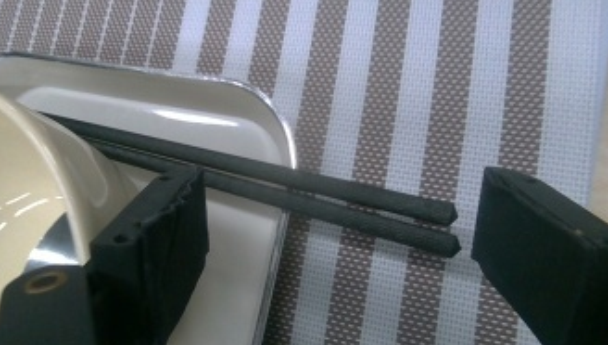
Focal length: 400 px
Q1. Say the depth of the small white square tray located at (217, 110).
Options: 14.9 cm | 10.2 cm
A1. 14.9 cm

Q2. Need the farther of the point at (553, 2) and the point at (582, 262) from the camera.
Options: the point at (553, 2) | the point at (582, 262)
A2. the point at (553, 2)

Q3. What is the distance between the small white square tray located at (217, 110) and the point at (553, 2), measured point to point?
Options: 7.4 cm | 12.1 cm
A3. 12.1 cm

Q4. Depth of the point at (599, 71) from the viewer?
Options: 6.2 cm | 12.5 cm
A4. 12.5 cm

Q5. is the point at (403, 86) further away than 30 cm from cam
Options: No | Yes
A5. No

Q6. Is the point at (432, 132) nearer than 10 cm to the camera or not?
Options: Yes | No
A6. No

Q7. camera to the point at (512, 91) distance pls
Options: 44.0 cm | 24.0 cm | 13.1 cm
A7. 13.1 cm

Q8. Is the point at (262, 273) more than 7 cm from where the picture was taken?
Options: Yes | No
A8. Yes

